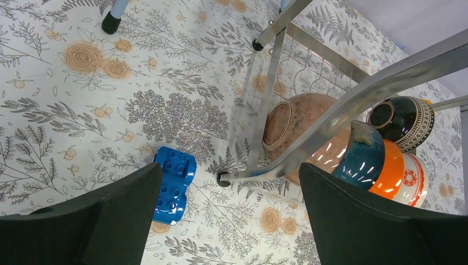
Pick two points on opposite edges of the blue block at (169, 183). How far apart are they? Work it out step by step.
Real size ≈ 9.3 cm
Endpoints: (159, 222), (178, 151)
Apparent size = √((178 - 159)² + (222 - 151)²) = 73 px
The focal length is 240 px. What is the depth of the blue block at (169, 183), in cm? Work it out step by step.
Distance = focal length × real size / apparent size = 240 × 9.3 / 73 = 30.6 cm
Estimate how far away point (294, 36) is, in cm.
41.7
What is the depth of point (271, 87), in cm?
35.4
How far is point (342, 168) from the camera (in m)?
0.30
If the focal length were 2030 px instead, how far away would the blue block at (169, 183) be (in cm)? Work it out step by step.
Distance = focal length × real size / apparent size = 2030 × 9.3 / 73 = 258.6 cm
